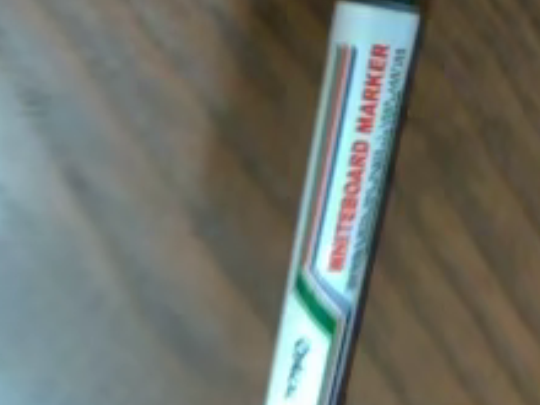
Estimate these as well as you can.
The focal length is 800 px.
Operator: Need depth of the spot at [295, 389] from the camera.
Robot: 163 millimeters
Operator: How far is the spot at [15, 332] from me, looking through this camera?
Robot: 171 millimeters
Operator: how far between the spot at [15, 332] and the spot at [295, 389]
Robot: 61 millimeters
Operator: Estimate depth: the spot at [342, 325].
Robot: 160 millimeters
